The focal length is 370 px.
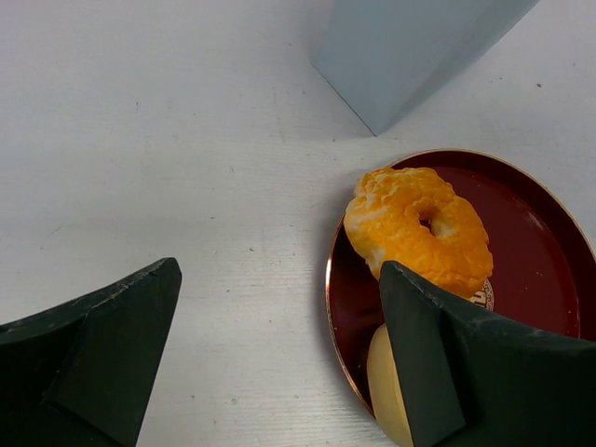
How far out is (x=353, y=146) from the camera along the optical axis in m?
0.388

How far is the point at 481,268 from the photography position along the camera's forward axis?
29.1cm

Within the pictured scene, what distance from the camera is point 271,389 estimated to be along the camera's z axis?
1.036 ft

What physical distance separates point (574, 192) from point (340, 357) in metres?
0.354

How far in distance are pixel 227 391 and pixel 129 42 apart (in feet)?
1.154

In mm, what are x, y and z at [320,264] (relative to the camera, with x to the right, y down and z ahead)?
(29, 36, 351)

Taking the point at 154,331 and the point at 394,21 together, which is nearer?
the point at 154,331

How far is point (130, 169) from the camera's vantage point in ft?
1.111

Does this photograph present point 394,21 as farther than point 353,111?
No

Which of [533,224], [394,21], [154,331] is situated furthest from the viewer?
[533,224]

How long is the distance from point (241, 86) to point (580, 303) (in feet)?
1.405

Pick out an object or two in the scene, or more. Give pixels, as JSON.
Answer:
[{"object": "orange ring", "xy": [419, 228]}]

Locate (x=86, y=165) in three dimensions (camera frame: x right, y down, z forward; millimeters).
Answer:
(-187, -57, 332)

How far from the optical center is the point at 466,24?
24.4cm

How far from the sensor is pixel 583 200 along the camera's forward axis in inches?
16.95

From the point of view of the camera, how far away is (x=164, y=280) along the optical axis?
133 mm

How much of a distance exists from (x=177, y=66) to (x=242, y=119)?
87mm

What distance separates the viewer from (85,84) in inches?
13.80
